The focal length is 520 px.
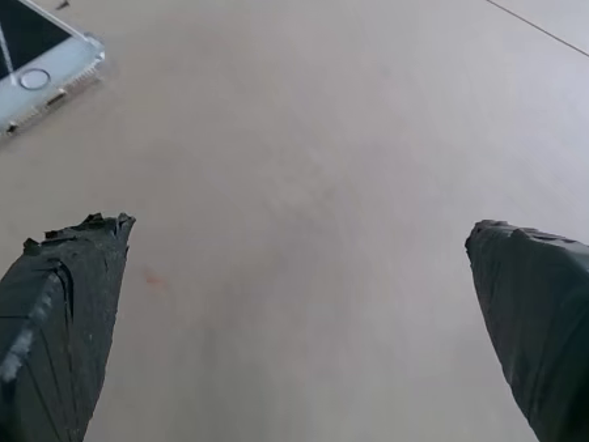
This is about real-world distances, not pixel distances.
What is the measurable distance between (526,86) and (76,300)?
213 mm

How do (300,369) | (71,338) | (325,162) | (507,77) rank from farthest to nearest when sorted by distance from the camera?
(507,77)
(325,162)
(300,369)
(71,338)

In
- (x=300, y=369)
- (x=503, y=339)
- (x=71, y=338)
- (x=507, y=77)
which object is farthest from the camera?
(x=507, y=77)

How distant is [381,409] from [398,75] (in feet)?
0.437

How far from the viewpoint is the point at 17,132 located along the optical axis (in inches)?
6.45

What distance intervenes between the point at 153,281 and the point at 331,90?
104 mm

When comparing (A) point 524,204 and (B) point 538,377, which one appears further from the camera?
(A) point 524,204

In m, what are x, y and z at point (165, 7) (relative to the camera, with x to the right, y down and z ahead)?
(-0.054, -0.090, 0.210)

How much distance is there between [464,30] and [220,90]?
122 mm

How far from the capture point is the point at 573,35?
0.841 ft

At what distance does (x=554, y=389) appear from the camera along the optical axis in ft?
0.252

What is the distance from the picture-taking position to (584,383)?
7.1 centimetres

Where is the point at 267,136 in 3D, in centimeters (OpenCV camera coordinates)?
(-1.0, -3.0, 18.3)

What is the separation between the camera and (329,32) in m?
0.220

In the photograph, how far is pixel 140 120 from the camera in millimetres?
177

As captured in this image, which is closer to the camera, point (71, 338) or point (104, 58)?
point (71, 338)

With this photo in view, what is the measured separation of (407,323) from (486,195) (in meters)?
0.060

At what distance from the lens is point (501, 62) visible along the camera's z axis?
234 millimetres

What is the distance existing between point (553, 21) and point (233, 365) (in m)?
0.231

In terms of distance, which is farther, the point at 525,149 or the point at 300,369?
the point at 525,149

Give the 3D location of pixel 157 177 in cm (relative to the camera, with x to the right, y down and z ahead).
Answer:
(-4.5, -1.4, 16.5)

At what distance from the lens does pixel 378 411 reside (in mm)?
139

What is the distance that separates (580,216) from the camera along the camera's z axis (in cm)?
18.9
